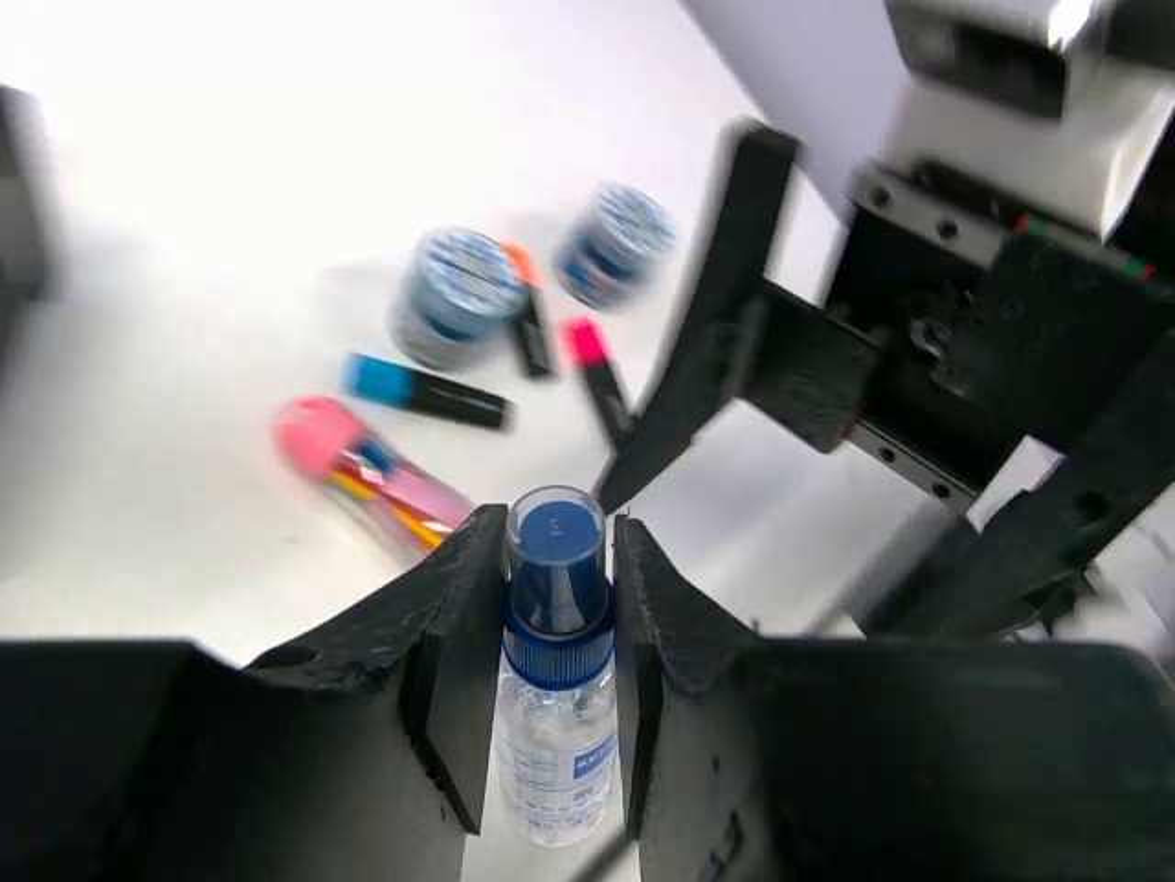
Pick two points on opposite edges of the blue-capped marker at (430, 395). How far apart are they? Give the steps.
Physical size ≈ 10.6 cm
Opposite edges: (346, 371), (508, 419)
Size in pixels = √((508 - 346)² + (419 - 371)²) = 169 px
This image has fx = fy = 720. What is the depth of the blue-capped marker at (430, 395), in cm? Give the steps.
Distance from the camera = focal length × physical size / size in pixels = 720 × 10.6 / 169 = 45.2 cm
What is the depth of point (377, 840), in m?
0.07
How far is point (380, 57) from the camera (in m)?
0.57
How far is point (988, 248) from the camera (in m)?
0.18
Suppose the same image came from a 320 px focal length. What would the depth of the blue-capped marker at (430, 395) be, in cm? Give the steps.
Distance from the camera = focal length × physical size / size in pixels = 320 × 10.6 / 169 = 20.1 cm
